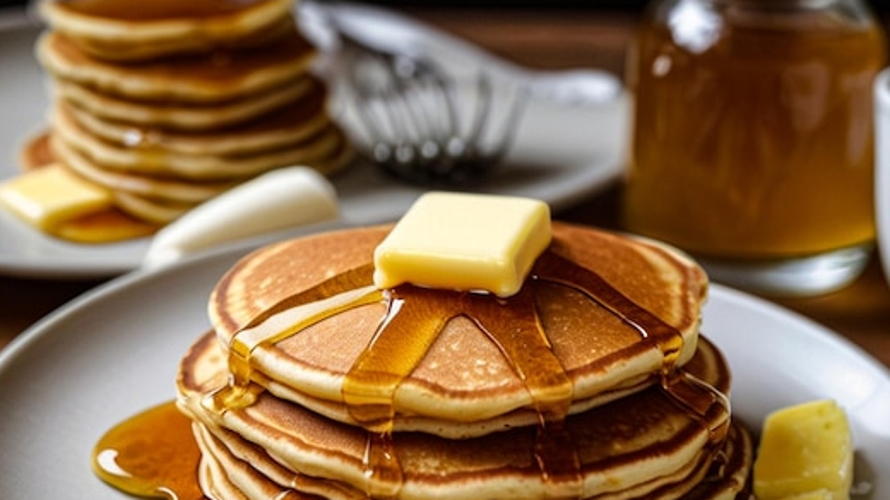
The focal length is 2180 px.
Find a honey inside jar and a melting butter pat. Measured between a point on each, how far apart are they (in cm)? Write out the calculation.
Honey inside jar: at (755, 137), depth ~ 61.3 cm
Melting butter pat: at (464, 244), depth ~ 47.7 cm
Offset in the image plane ~ 8.8 cm
Depth offset = 61.3 - 47.7 = 13.6 cm
Distance = sqrt(offset in the image plane**2 + depth offset**2) = sqrt(8.8**2 + 13.6**2) = 16.2 cm
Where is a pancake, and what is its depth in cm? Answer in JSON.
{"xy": [469, 418], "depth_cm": 45.1}
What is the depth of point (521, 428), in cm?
46.3
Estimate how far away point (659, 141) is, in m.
0.630
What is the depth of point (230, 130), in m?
0.665
